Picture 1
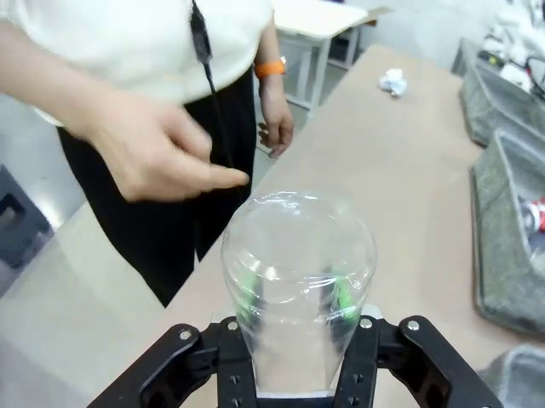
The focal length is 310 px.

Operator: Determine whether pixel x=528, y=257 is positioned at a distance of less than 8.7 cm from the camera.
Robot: Nope.
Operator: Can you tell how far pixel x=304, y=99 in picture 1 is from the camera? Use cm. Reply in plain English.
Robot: The distance between the camera and pixel x=304, y=99 in picture 1 comes out to 215.0 cm.
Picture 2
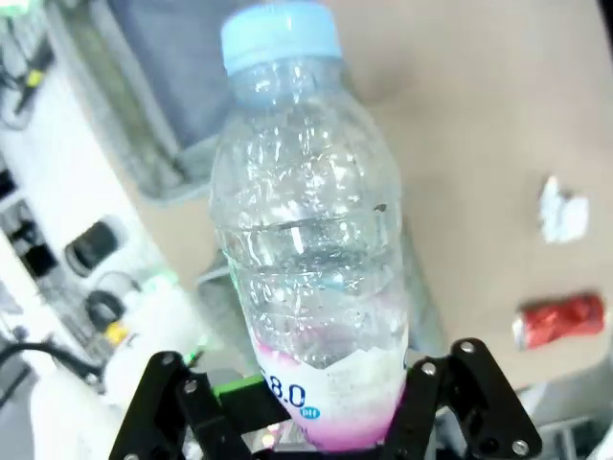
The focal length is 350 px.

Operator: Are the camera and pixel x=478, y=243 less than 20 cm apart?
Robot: Nope.
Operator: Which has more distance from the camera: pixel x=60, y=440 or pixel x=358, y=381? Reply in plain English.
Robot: When pixel x=358, y=381 and pixel x=60, y=440 are compared by camera distance, the farther is pixel x=60, y=440.
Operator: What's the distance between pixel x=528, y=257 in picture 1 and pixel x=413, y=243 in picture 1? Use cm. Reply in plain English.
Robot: Between pixel x=528, y=257 in picture 1 and pixel x=413, y=243 in picture 1, the distance is 13.9 cm.
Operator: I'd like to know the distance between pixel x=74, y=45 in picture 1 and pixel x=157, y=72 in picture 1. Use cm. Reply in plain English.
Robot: Pixel x=74, y=45 in picture 1 and pixel x=157, y=72 in picture 1 are 10.1 cm apart.
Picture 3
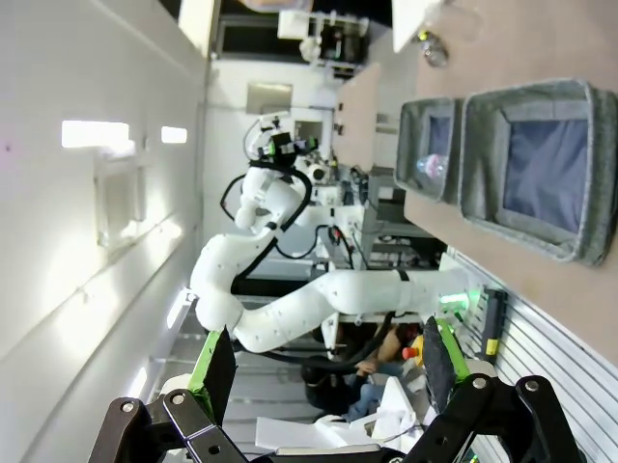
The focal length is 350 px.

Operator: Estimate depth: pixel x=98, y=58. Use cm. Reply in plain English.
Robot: The distance between the lens and pixel x=98, y=58 is 214.3 cm.
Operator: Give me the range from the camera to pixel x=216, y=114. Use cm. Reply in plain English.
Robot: Pixel x=216, y=114 sits 522.7 cm from the camera.
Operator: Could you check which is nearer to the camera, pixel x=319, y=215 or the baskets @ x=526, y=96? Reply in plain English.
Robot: In this photo, of pixel x=319, y=215 and the baskets @ x=526, y=96, the one closer to the camera is the baskets @ x=526, y=96.
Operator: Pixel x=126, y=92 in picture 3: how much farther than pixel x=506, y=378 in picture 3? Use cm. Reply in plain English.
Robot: With pixel x=506, y=378 in picture 3 set to zero depth, pixel x=126, y=92 in picture 3 sits at 203.4 cm.
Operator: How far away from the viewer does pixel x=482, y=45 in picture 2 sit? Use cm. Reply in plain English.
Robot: Pixel x=482, y=45 in picture 2 is at a depth of 24.8 cm.
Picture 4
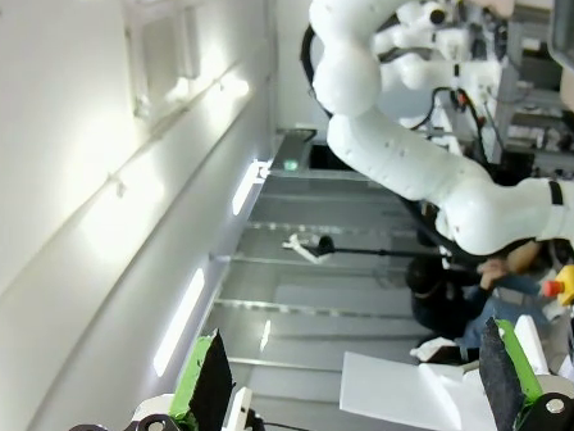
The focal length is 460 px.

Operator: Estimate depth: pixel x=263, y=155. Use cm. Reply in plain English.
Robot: Judging by eye, pixel x=263, y=155 is 544.6 cm from the camera.
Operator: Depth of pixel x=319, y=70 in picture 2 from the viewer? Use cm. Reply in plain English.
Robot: Pixel x=319, y=70 in picture 2 appears at a camera distance of 8.4 cm.
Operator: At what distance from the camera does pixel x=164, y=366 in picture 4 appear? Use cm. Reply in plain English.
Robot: The camera sees pixel x=164, y=366 in picture 4 at a depth of 305.3 cm.
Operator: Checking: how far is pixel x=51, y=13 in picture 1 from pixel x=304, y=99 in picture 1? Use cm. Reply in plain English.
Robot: Measured point to point, pixel x=51, y=13 in picture 1 and pixel x=304, y=99 in picture 1 are 209.6 cm apart.
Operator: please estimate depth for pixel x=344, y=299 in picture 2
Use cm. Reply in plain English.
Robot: Looking through the camera, pixel x=344, y=299 in picture 2 is about 8.5 cm away.
